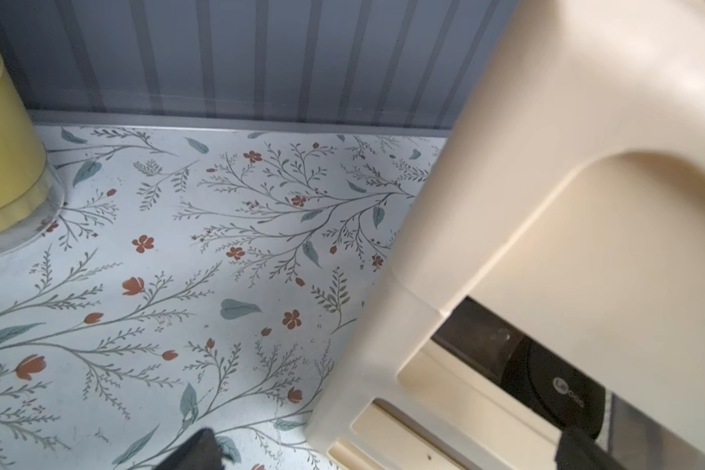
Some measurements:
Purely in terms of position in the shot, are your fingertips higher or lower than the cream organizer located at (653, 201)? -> lower
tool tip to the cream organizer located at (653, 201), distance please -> 8.4 cm
